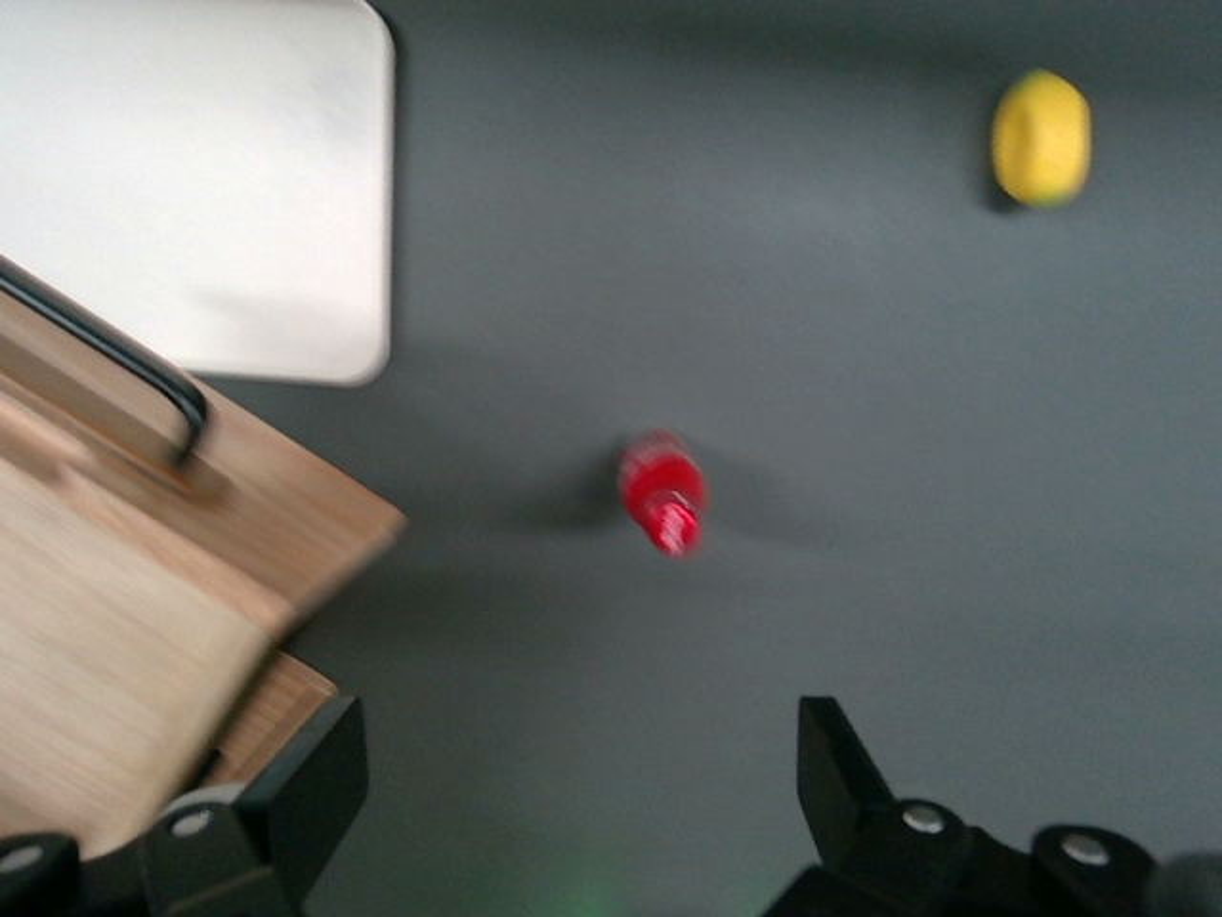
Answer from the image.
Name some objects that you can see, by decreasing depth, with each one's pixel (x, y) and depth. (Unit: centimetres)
- white tray: [210, 180], 53.6 cm
- yellow lemon: [1041, 125], 49.6 cm
- red bottle: [661, 486], 43.8 cm

